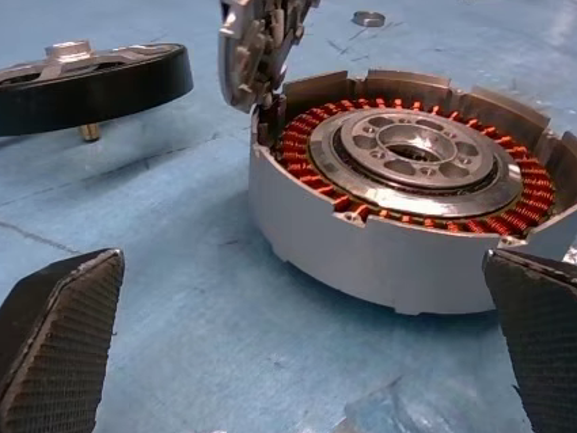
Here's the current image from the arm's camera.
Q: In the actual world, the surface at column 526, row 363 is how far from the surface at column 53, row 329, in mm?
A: 77 millimetres
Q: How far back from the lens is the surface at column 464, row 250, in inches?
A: 5 inches
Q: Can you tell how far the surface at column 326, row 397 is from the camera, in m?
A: 0.12 metres
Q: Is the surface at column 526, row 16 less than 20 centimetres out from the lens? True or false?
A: False
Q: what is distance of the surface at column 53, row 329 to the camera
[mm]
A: 69 millimetres
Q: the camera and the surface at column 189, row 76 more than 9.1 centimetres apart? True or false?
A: True
